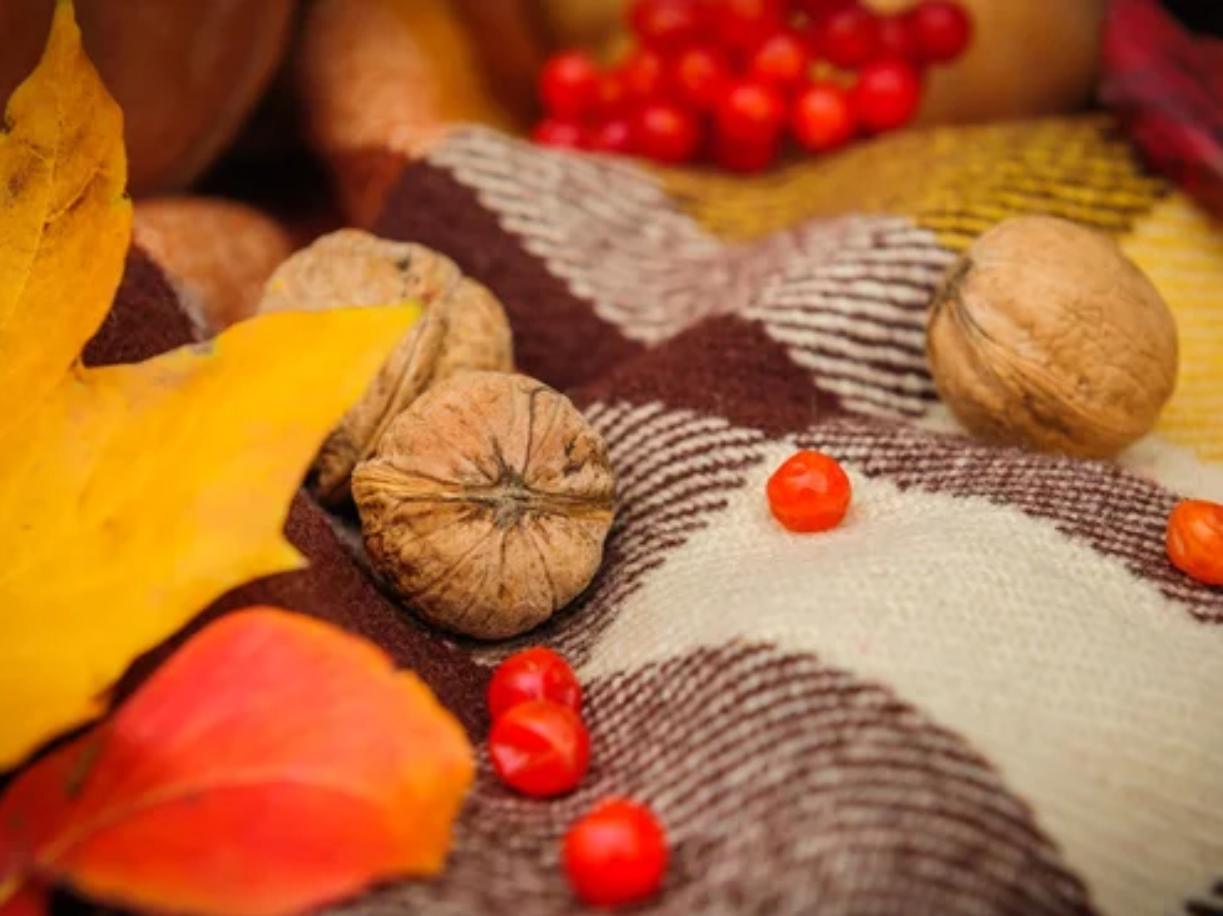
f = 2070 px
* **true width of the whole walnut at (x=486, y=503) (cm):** 3
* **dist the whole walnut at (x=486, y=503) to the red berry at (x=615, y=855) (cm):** 7
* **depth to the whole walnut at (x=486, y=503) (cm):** 28
